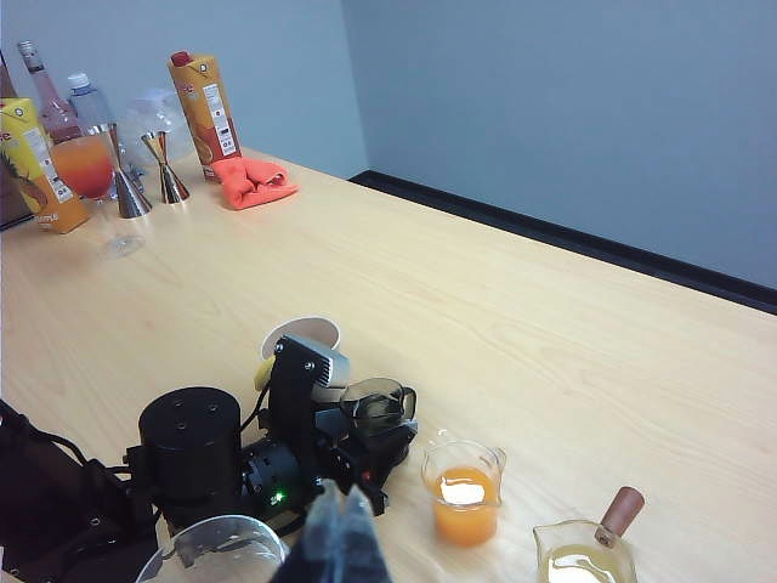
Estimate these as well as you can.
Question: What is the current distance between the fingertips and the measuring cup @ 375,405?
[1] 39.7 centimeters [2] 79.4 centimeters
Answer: [1]

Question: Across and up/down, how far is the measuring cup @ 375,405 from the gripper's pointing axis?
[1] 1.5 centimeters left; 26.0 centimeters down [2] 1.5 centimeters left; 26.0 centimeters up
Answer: [1]

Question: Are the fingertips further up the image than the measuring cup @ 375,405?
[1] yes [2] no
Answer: [2]

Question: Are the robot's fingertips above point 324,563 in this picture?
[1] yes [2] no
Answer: [1]

